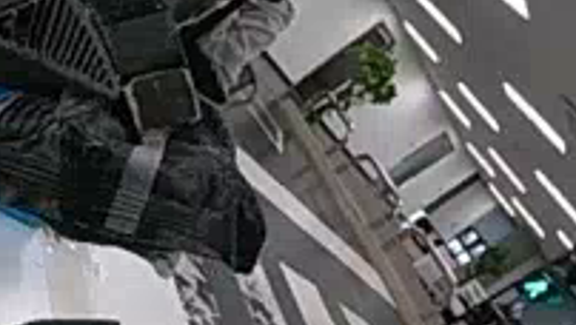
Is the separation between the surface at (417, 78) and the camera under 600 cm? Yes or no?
no
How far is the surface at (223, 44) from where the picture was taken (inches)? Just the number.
92.8
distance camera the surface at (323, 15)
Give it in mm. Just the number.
7800
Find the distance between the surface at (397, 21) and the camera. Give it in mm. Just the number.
7700
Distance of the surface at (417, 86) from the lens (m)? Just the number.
7.764
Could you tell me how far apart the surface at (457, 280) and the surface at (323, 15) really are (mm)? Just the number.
3756
